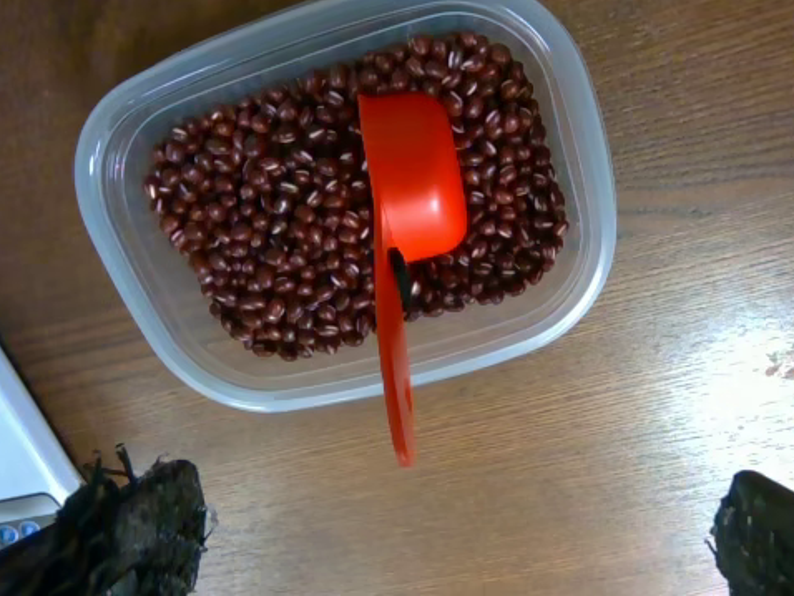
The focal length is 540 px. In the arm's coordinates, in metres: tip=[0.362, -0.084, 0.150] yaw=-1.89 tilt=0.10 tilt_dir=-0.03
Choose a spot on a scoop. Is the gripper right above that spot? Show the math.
Scoop: pixel (409, 145)
Going straight down, the gripper lands at: (479, 295)
Error right in the image ≈ -0.022 m
Error up in the image ≈ 0.054 m
Image right, in the arm's axes = (cos(yaw), sin(yaw)) = (cos(-1.89), sin(-1.89)) = (-0.314, -0.949)
Image up, in the arm's axes = (-sin(yaw), cos(yaw)) = (0.949, -0.314)
Move = error right × image right + error up × image up = -0.022 × (-0.314, -0.949) + 0.054 × (0.949, -0.314) = (0.058, 0.004) m
Target = tip + move = (0.362, -0.084) + (0.058, 0.004) = (0.420, -0.080) m
Distance to move = √(0.058² + 0.004²) = 0.058 m
Lined up (within 0.02 m)? 0.058 ≥ 0.02, so no
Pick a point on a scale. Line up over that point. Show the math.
Scale: pixel (10, 473)
Going straight down, the gripper lands at: (479, 295)
Error right in the image ≈ -0.239 m
Error up in the image ≈ -0.112 m
Image right, in the arm's axes = (cos(yaw), sin(yaw)) = (cos(-1.89), sin(-1.89)) = (-0.314, -0.949)
Image up, in the arm's axes = (-sin(yaw), cos(yaw)) = (0.949, -0.314)
Move = error right × image right + error up × image up = -0.239 × (-0.314, -0.949) + (-0.112) × (0.949, -0.314) = (-0.031, 0.262) m
Target = tip + move = (0.362, -0.084) + (-0.031, 0.262) = (0.331, 0.178) m
Distance to move = √((-0.031)² + 0.262²) = 0.264 m
Lined up already (within 0.02 m)? 0.264 ≥ 0.02, so no
